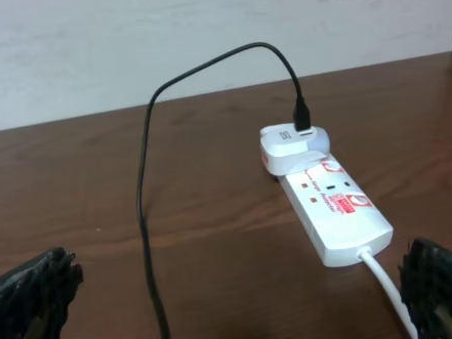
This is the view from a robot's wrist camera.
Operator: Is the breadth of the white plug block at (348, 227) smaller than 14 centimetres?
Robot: yes
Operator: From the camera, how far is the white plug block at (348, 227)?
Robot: 275 millimetres
